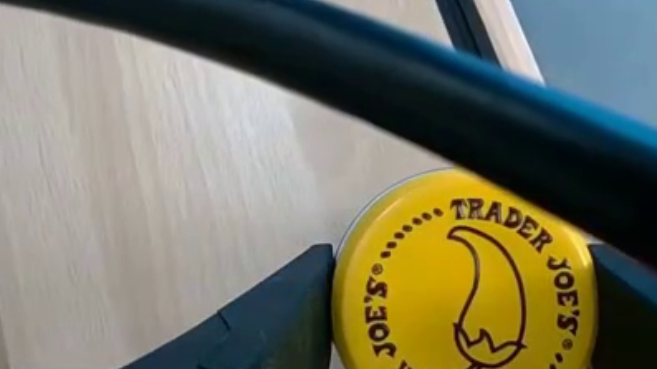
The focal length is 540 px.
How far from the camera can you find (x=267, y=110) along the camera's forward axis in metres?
0.216

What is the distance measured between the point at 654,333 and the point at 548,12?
1.085m

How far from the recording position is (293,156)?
21.0 cm

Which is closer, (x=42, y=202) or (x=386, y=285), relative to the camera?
(x=386, y=285)

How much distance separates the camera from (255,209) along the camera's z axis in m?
0.209

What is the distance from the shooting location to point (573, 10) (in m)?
1.007

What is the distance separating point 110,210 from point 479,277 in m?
0.169

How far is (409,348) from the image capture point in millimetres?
86

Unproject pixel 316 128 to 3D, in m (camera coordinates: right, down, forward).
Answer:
(-0.004, -0.022, 0.211)

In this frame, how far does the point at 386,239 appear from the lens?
89mm

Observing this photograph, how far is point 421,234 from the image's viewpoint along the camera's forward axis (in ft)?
0.289

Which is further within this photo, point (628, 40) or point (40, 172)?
point (628, 40)

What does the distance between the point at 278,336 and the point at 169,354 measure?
0.013 meters

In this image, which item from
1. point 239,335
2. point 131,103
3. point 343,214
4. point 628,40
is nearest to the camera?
point 239,335

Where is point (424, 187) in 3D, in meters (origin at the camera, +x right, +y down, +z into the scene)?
(0.016, 0.001, 0.089)

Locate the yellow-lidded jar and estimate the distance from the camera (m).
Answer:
(462, 301), 0.085 m

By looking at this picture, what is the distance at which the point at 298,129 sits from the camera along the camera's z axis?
0.696 feet
